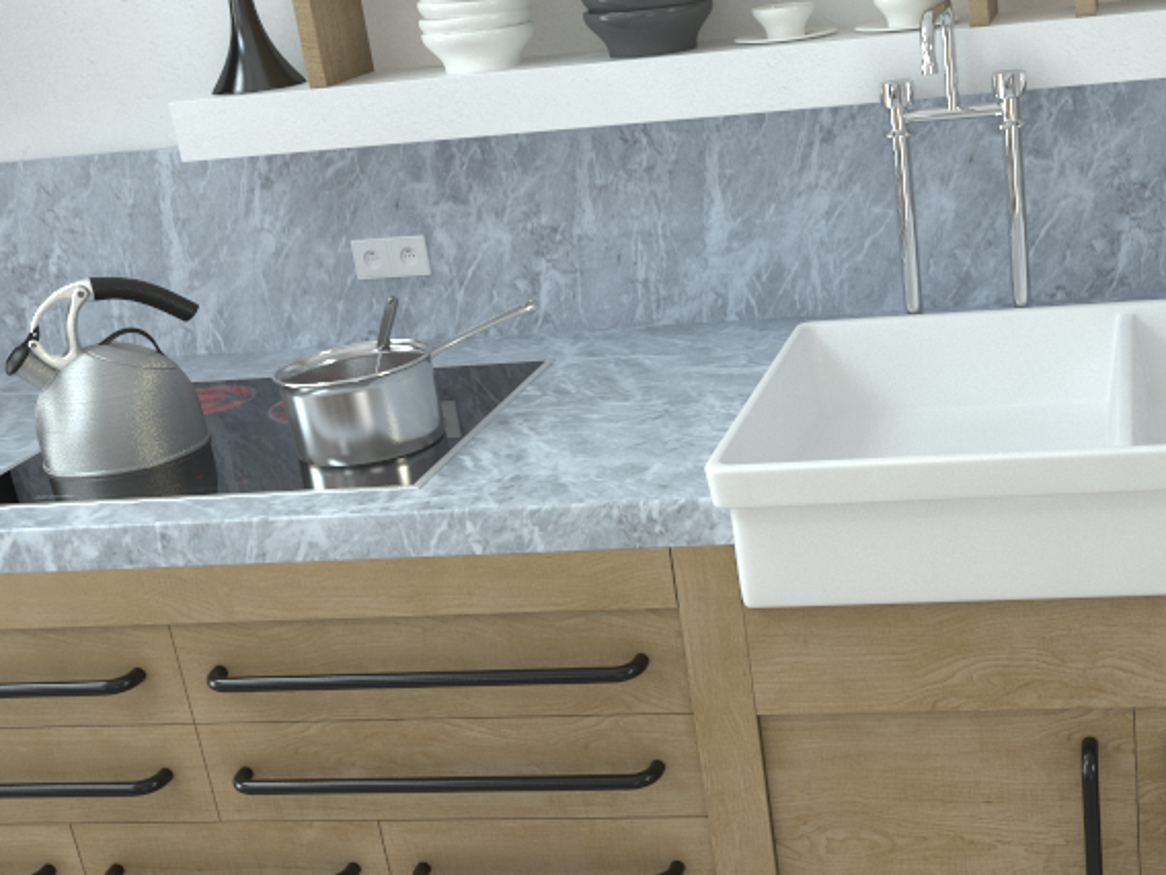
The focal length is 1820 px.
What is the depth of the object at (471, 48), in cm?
292.9
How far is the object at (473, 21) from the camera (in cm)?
292.0
